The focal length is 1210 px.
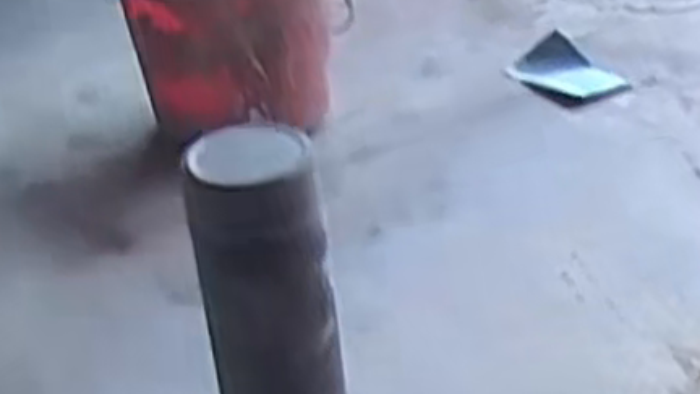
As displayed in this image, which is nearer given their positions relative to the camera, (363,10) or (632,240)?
(632,240)

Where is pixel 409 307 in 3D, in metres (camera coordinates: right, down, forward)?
(0.040, 0.074, 0.821)

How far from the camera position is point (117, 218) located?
0.97 meters

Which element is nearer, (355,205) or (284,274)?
(284,274)

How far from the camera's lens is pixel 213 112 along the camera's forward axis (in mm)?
1054

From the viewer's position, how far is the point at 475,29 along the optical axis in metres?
1.26

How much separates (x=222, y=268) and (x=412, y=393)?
8.09 inches

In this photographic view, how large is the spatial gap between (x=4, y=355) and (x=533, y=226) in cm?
38.7

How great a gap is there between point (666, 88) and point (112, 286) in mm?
530

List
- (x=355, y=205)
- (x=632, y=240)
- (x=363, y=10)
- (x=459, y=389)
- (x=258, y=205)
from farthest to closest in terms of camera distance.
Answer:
1. (x=363, y=10)
2. (x=355, y=205)
3. (x=632, y=240)
4. (x=459, y=389)
5. (x=258, y=205)

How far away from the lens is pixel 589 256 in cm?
85.4

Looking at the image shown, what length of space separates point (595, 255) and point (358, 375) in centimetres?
20.8

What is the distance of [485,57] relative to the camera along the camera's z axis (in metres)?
1.20

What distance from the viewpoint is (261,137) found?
23.90 inches

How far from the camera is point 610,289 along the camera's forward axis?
825 mm

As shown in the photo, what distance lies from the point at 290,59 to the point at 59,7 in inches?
19.87

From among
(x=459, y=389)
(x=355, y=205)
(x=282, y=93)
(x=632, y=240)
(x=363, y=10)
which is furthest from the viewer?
(x=363, y=10)

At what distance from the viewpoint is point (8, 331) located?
0.81 metres

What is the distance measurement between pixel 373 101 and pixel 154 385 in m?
0.40

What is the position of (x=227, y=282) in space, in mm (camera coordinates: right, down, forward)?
(-60, 42, 594)

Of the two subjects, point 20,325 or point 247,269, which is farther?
point 20,325

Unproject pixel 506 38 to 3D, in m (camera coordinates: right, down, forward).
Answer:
(0.160, -0.163, 1.234)

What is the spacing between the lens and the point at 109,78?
3.974ft
